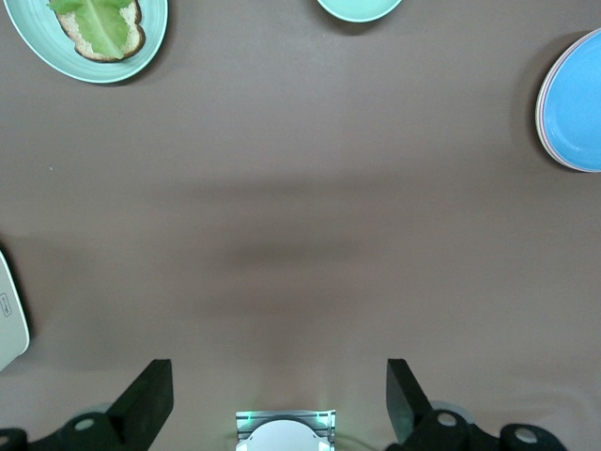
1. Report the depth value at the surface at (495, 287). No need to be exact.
63 cm
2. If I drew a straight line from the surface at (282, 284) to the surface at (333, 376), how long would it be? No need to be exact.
22 cm
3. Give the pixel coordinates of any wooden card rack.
I don't see any wooden card rack in this image.
